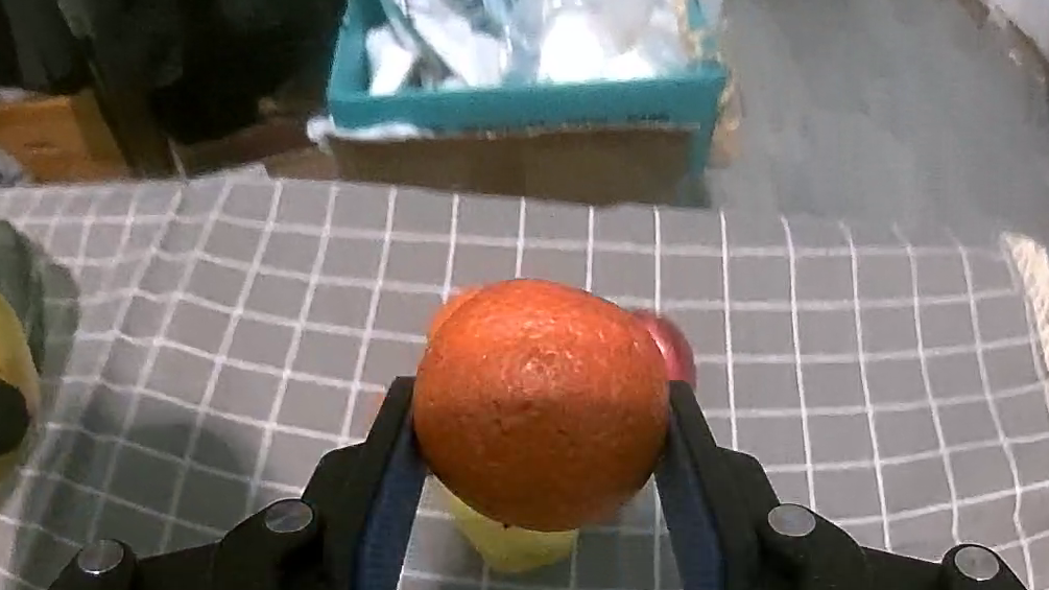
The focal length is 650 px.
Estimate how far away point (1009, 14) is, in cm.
130.9
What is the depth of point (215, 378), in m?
0.324
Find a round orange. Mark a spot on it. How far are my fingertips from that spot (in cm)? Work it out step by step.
Where the fingertips would meet: at (545, 414), depth: about 12.9 cm
Round orange: at (542, 403), depth: about 9.2 cm
Ahead = object depth - fingertip depth = 9.2 - 12.9 = -3.7 cm
Right of the fingertips: about -0.1 cm
Down from the fingertips: about -1.2 cm
Distance = sqrt(ahead^2 + right^2 + down^2) = sqrt((-3.7)^2 + (-0.1)^2 + (-1.2)^2) = 3.9 cm
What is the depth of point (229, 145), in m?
0.813
